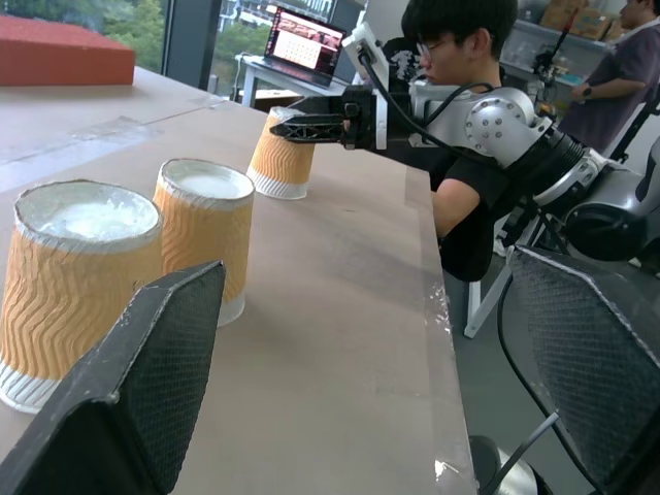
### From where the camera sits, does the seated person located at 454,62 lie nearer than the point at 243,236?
no

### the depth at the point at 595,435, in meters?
About 0.066m from the camera.

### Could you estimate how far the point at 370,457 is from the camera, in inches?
I'd say 8.0in.

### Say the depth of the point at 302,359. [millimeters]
About 247mm.

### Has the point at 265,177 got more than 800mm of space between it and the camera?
no

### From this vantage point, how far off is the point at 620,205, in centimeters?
About 32.7cm.

